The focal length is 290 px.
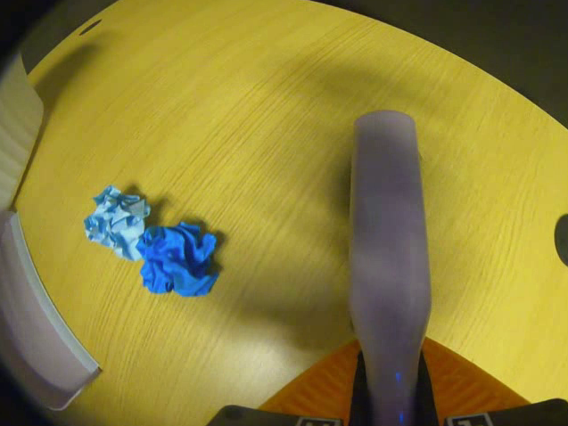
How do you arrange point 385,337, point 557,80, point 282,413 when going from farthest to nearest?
point 557,80
point 385,337
point 282,413

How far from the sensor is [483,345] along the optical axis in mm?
132

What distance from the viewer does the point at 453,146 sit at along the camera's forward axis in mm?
167

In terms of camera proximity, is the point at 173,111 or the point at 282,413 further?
the point at 173,111

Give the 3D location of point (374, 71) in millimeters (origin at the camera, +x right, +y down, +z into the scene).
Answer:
(59, -125, 188)

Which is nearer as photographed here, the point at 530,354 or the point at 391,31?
the point at 530,354

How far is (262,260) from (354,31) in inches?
8.82

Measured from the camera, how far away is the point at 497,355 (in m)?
0.128

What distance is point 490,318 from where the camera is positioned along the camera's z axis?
0.135 meters

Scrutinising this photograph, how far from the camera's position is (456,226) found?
6.03 inches

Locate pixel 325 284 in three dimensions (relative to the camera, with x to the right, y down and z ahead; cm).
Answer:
(2.3, 4.7, 15.9)

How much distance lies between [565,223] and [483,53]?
188 mm

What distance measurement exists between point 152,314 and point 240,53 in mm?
225

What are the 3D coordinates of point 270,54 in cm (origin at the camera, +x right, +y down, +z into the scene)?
(-2.3, -14.2, 19.9)

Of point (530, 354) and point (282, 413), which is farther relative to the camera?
point (530, 354)

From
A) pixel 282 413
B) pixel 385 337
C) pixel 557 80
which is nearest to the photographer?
pixel 282 413

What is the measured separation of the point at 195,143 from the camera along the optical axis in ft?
0.604

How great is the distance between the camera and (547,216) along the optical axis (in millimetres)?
146

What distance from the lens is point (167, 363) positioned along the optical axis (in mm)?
158

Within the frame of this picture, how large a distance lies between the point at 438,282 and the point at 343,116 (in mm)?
137

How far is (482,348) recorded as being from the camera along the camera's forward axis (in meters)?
0.131

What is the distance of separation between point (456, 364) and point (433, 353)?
1.3 centimetres

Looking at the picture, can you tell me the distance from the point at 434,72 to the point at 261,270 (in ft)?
0.702
